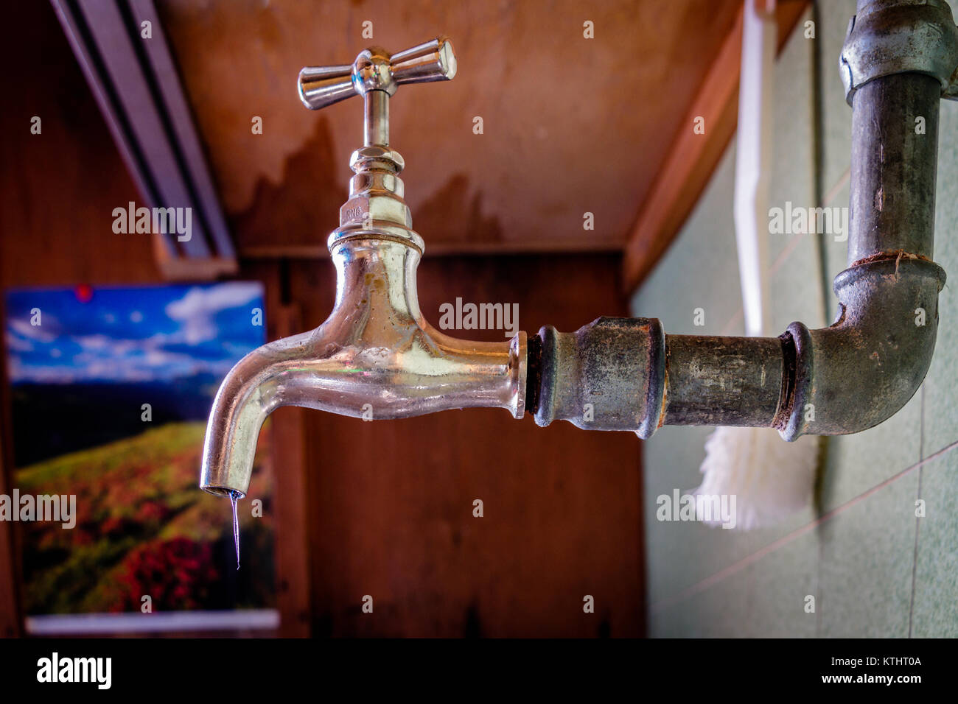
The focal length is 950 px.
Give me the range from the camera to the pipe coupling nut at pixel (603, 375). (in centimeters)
26.3 centimeters
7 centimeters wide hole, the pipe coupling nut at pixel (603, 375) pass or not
yes
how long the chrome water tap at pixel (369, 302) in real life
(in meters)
0.144 meters
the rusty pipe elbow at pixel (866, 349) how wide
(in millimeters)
40 millimeters
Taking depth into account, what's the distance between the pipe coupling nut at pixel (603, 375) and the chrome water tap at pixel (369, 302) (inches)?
2.9 inches
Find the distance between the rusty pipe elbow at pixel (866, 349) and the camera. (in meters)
0.266 meters
